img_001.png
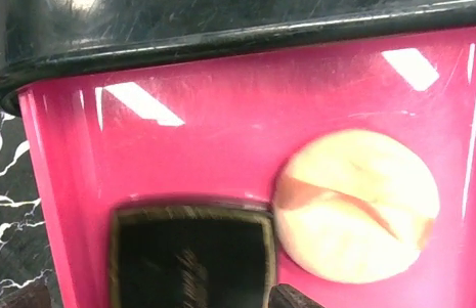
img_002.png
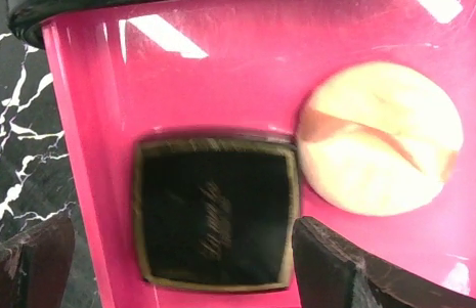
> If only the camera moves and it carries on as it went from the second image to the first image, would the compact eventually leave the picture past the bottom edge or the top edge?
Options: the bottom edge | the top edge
the bottom edge
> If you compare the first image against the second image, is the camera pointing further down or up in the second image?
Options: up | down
down
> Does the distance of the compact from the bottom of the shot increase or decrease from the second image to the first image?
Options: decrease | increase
decrease
